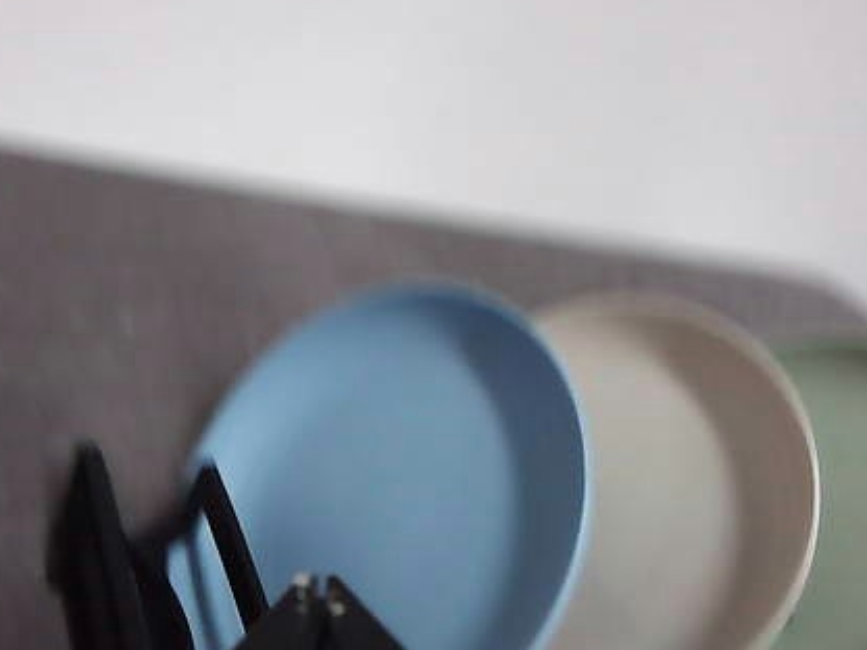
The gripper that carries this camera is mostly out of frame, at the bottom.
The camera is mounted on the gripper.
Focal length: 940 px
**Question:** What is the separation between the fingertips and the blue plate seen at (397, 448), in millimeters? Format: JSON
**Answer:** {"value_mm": 280}

